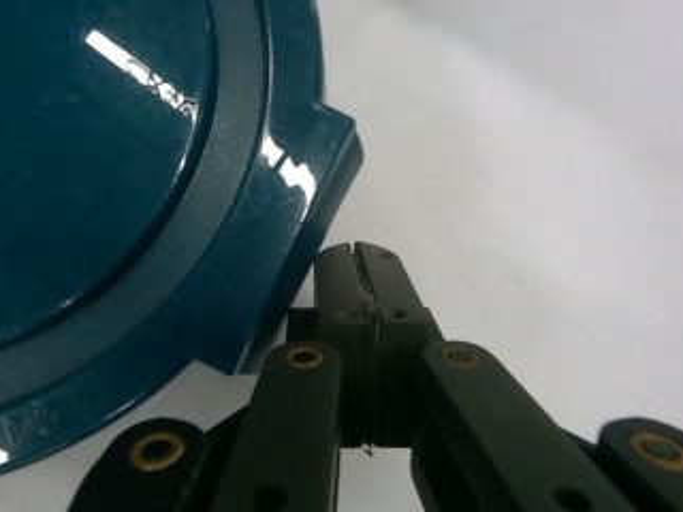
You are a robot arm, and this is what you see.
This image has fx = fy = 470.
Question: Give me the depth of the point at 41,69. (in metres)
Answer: 0.086

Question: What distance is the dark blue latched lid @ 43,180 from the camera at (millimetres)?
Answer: 85

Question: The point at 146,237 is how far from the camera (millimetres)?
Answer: 84

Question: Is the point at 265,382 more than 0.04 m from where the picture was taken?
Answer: Yes

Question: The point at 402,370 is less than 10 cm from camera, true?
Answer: Yes

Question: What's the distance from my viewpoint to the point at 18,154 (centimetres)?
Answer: 8.5

